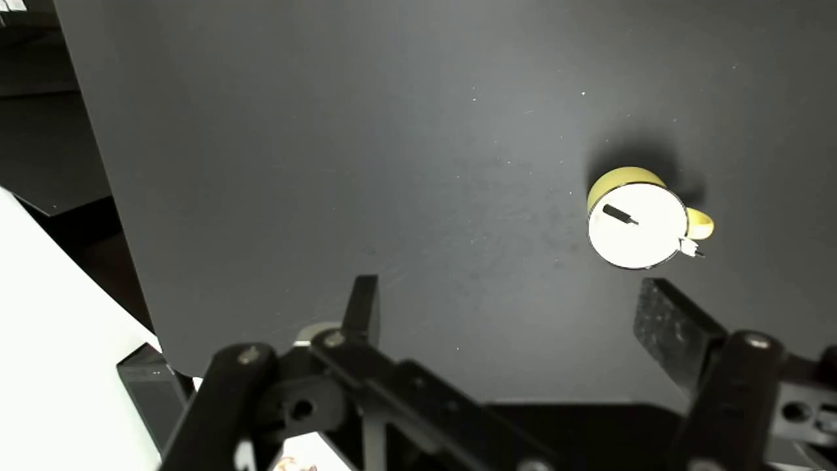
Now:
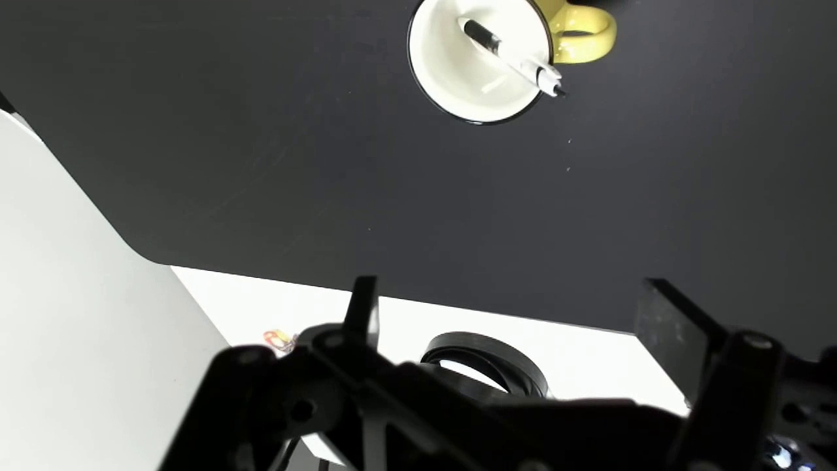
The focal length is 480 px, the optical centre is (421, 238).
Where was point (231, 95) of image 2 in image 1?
[375, 228]
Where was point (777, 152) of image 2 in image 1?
[787, 307]
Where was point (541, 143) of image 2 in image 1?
[628, 288]
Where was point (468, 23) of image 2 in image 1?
[606, 206]
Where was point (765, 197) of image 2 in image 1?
[779, 337]
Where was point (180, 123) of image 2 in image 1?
[308, 245]
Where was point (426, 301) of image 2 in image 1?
hidden
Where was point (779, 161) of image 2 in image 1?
[788, 313]
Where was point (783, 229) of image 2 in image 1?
hidden
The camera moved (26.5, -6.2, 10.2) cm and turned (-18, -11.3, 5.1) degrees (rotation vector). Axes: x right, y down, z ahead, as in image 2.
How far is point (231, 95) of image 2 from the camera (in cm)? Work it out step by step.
In image 1: (375, 228)
Lens distortion: small
Corrected for the turn = (375, 228) rotated by (18, 11.3, -5.1) degrees = (463, 71)
Shift in x = 463 - 231 = 232 px
Pixels from centre = 463 - 421 = 42 px
Depth = (focal length * move right - pixels from centre * move ahead) / shift = (480 * 26.5 - 42 * 10.2) / 232 = (12720 - 428.4) / 232 = 12291.6 / 232 = 53.0 cm
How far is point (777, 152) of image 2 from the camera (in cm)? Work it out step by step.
In image 1: (787, 307)
Lens distortion: small
Corrected for the turn = (787, 307) rotated by (18, 11.3, -5.1) degrees = (973, 108)
Shift in x = 973 - 777 = 196 px
Pixels from centre = 973 - 421 = 552 px
Depth = (focal length * move right - pixels from centre * move ahead) / shift = (480 * 26.5 - 552 * 10.2) / 196 = (12720 - 5630.4) / 196 = 7089.6 / 196 = 36.2 cm
